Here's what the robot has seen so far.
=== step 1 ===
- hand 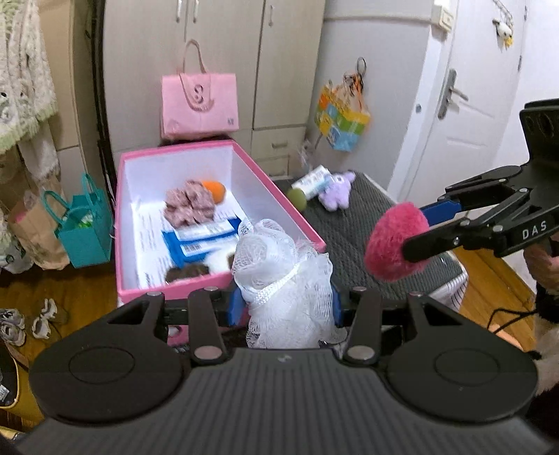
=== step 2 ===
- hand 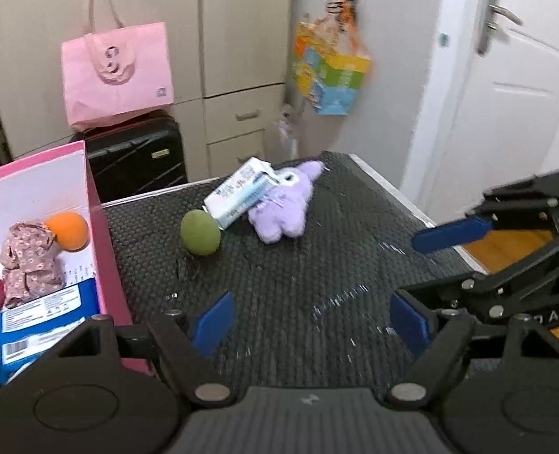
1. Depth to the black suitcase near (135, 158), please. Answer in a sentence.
It's about 85.8 cm away.
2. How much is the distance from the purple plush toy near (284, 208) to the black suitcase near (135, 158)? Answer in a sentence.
They're about 67.4 cm apart.
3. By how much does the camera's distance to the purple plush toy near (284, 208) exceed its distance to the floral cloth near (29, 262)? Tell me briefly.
10.4 cm behind.
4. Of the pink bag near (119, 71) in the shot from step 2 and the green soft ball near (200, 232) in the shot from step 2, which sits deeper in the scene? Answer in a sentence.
The pink bag sits farther back.
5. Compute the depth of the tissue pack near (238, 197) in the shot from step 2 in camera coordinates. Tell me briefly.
About 35.4 cm from the camera.
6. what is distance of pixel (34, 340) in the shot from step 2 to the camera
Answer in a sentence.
That's 21.8 cm.
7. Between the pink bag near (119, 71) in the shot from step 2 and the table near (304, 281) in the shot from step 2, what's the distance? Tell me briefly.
Around 82.2 cm.
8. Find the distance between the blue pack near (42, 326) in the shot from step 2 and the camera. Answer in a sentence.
That's 23.2 cm.
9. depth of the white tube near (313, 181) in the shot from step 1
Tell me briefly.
Approximately 52.6 cm.
